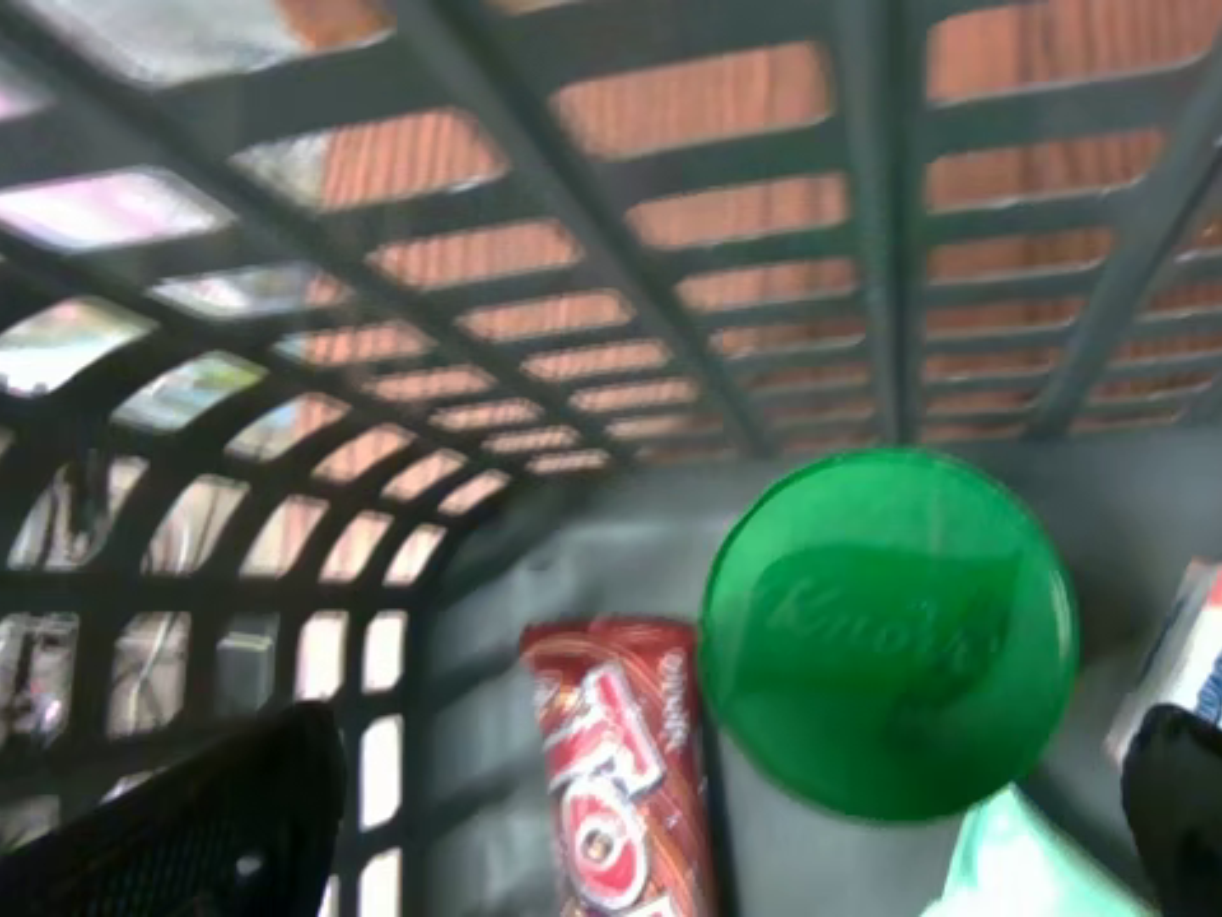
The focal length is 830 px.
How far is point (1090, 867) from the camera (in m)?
0.19
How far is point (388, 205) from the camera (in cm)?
9.6
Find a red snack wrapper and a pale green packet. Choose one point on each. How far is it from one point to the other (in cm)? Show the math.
Red snack wrapper: at (612, 666), depth ≈ 21.5 cm
Pale green packet: at (1019, 869), depth ≈ 19.0 cm
Offset across the image ≈ 10.6 cm
Depth offset = 21.5 − 19.0 = 2.5 cm
Straight-line distance = √(offset across the image² + depth offset²) = √(10.6² + 2.5²) = 10.9 cm
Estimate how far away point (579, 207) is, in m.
0.10
